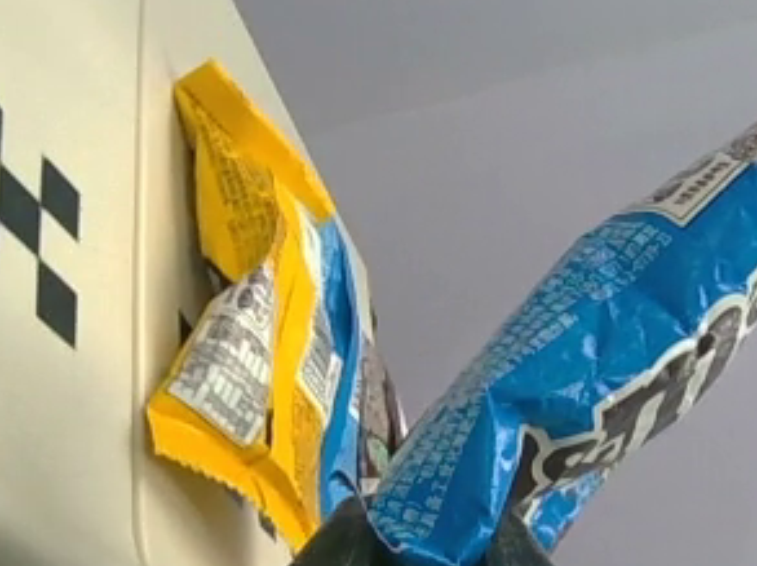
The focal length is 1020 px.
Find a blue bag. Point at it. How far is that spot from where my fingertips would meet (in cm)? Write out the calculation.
Where the fingertips would meet: pixel (430, 530), depth ~ 14.9 cm
Blue bag: pixel (623, 334), depth ~ 14.1 cm
Forward = object depth - fingertip depth = 14.1 - 14.9 = -0.8 cm
Right of the fingertips ~ 2.7 cm
Down from the fingertips ~ -2.8 cm
Distance = sqrt(forward**2 + right**2 + down**2) = sqrt((-0.8)**2 + 2.7**2 + (-2.8)**2) = 4.0 cm
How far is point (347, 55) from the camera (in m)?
0.71
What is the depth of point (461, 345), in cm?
74.5
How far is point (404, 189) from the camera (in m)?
0.78
